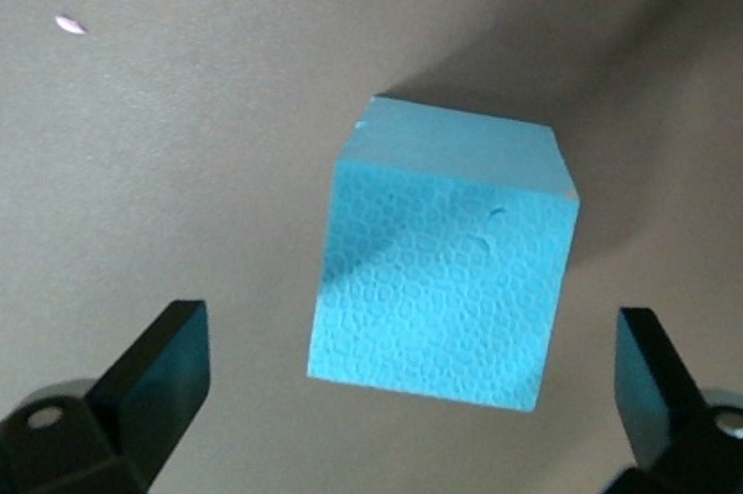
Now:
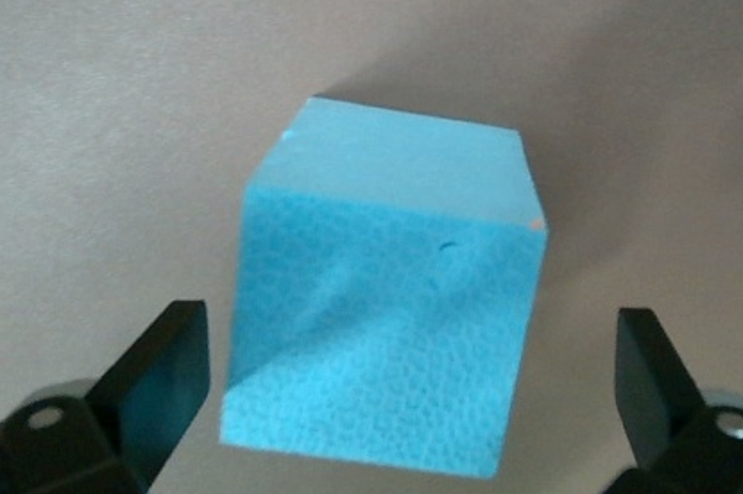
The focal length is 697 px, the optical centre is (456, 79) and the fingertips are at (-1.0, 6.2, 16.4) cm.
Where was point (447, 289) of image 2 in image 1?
[496, 248]
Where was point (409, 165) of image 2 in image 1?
[462, 149]
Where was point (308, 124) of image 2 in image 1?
[377, 117]
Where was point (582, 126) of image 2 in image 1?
[606, 123]
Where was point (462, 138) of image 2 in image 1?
[504, 130]
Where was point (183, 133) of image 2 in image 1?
[264, 126]
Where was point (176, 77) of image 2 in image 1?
[260, 79]
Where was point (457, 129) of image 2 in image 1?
[499, 124]
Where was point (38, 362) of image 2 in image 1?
[133, 326]
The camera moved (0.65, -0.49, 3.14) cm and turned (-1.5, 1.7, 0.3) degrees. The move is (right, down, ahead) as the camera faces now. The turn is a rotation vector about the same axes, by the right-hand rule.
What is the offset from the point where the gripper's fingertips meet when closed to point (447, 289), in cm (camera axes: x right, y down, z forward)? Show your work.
Same point in image 1: (496, 248)
Lens distortion: small
Without the rotation = (496, 248) rotated by (1.5, -1.7, -0.3) degrees = (476, 228)
Disparity in y = 228 - 289 = -61 px
Pixels from centre = 228 - 79 = 149 px
Depth = (focal length * move down - pixels from centre * move ahead) / disparity = (697 * (-0.49) - 149 * 3.14) / (-61) = (-341.53 - 467.86) / (-61) = -809.39 / (-61) = 13.3 cm
Right of the camera = (x - centre x) * depth / focal length = (447 - 456) * 13.3 / 697 = -0.2 cm
Down from the camera = (y - centre y) * depth / focal length = (289 - 79) * 13.3 / 697 = 4.0 cm
From the fingertips = (right, down, depth) - fingertips = (-0.2, 4.0, 13.3) - (-1.0, 6.2, 16.4) = (0.8, -2.2, -3.1) cm
Between the fingers? no
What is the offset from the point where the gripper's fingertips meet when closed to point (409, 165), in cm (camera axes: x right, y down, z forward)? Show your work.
Same point in image 1: (462, 149)
Lens distortion: small
Without the rotation = (462, 149) rotated by (1.5, -1.7, -0.3) degrees = (442, 131)
Disparity in y = 131 - 165 = -34 px
Pixels from centre = 131 - 79 = 52 px
Depth = (focal length * move down - pixels from centre * move ahead) / disparity = (697 * (-0.49) - 52 * 3.14) / (-34) = (-341.53 - 163.28) / (-34) = -504.81 / (-34) = 14.8 cm
Right of the camera = (x - centre x) * depth / focal length = (409 - 456) * 14.8 / 697 = -1.0 cm
Down from the camera = (y - centre y) * depth / focal length = (165 - 79) * 14.8 / 697 = 1.8 cm
From the fingertips = (right, down, depth) - fingertips = (-1.0, 1.8, 14.8) - (-1.0, 6.2, 16.4) = (0.0, -4.4, -1.6) cm
Between the fingers? no
